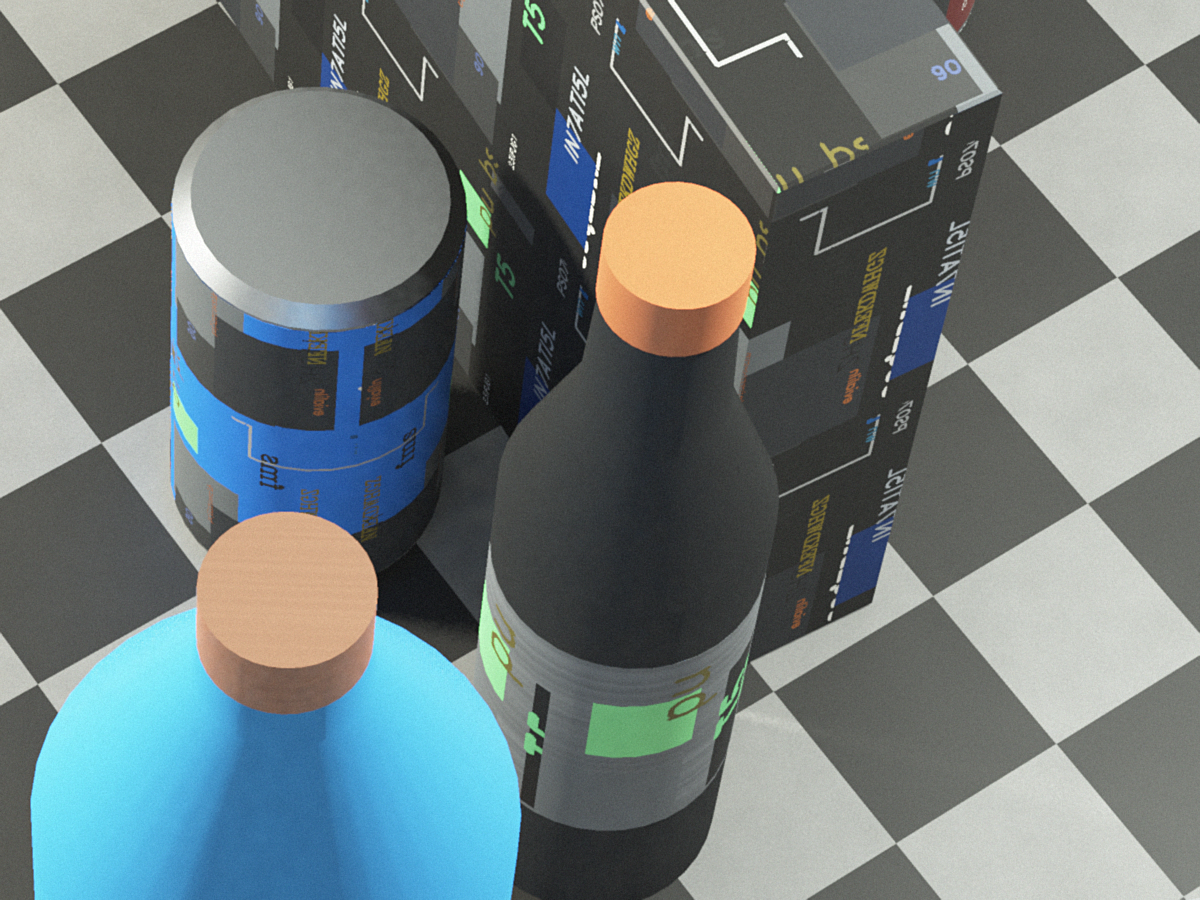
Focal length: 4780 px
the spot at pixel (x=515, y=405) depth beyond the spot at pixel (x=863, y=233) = 6.4 inches
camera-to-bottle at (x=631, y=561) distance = 38.9 inches
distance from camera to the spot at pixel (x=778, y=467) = 42.2 inches
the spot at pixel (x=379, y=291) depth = 41.5 inches
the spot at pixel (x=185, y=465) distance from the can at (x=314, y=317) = 3.7 inches
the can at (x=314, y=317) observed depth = 41.4 inches
